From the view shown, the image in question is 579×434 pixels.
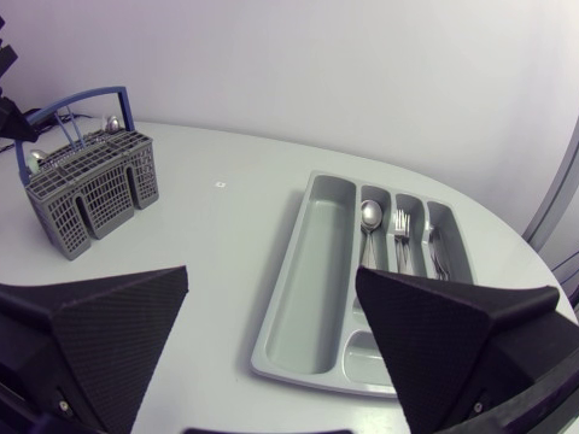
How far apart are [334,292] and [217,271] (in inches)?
6.33

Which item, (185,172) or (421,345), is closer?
(421,345)

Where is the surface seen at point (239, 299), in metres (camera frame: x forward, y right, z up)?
(0.332, -0.062, -0.105)

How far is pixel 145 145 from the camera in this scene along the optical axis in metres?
0.39

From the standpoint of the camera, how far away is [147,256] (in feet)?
1.19

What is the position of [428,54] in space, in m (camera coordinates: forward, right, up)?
(0.522, 0.349, 0.390)

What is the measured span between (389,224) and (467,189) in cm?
49.0

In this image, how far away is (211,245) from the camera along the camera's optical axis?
39.8 centimetres

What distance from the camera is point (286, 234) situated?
439mm

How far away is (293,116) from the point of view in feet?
2.28

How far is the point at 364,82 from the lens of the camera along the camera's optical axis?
60.5 cm

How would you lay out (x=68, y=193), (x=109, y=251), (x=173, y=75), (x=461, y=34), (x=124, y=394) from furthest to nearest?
1. (x=173, y=75)
2. (x=461, y=34)
3. (x=109, y=251)
4. (x=68, y=193)
5. (x=124, y=394)

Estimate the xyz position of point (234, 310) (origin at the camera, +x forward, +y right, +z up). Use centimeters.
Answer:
(31.9, -6.6, -11.5)

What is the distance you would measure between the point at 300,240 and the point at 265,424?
0.25 metres

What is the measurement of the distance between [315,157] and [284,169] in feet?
0.35

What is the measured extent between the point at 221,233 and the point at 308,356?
23.1cm

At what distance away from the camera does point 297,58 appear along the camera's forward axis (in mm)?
598

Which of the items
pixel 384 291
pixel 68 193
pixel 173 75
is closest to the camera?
pixel 384 291

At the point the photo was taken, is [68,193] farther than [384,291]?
Yes

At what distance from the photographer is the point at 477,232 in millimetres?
506

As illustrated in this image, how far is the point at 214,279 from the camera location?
35.2 centimetres

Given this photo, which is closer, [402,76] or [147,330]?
[147,330]

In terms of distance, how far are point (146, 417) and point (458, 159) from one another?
86.6 cm
